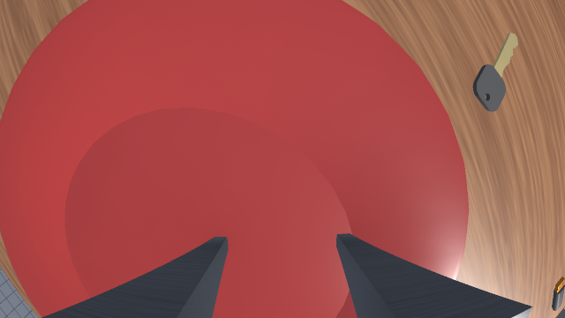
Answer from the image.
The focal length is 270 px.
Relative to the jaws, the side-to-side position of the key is 10.7 centimetres right.
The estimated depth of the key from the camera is 10.2 centimetres.
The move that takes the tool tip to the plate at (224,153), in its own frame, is 2.2 centimetres left, 3.7 centimetres up and 0.1 centimetres forward.
